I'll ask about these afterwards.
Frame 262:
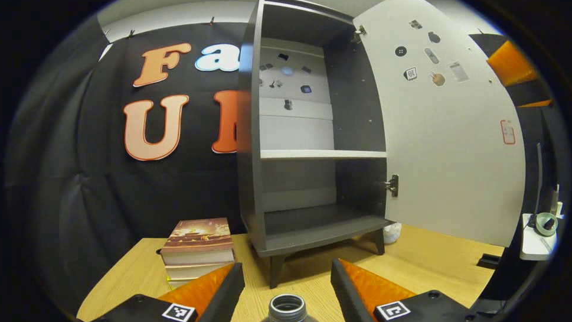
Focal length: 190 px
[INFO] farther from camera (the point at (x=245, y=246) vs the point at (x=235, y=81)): The point at (x=235, y=81)
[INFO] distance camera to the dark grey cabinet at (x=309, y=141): 0.69 metres
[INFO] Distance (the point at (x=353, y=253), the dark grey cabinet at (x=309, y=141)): 0.46 metres
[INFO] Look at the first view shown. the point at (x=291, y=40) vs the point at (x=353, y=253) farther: The point at (x=291, y=40)
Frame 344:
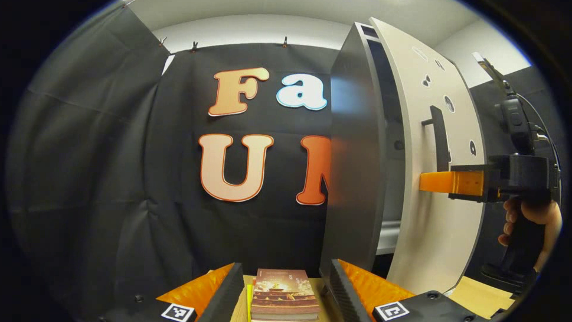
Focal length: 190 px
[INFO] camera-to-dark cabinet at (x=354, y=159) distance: 0.41 metres
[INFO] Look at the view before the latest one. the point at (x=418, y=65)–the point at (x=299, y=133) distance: 0.48 metres
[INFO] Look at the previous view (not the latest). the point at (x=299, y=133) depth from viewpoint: 0.68 metres
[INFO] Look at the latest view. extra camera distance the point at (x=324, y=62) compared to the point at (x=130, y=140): 0.28 metres
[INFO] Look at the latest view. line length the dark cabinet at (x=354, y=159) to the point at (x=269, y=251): 0.56 metres
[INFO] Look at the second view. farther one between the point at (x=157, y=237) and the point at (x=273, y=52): The point at (x=273, y=52)
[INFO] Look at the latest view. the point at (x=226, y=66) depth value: 0.82 metres
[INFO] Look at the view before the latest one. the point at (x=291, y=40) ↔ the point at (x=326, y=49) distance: 0.16 metres
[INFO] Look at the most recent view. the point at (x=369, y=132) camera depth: 0.34 metres
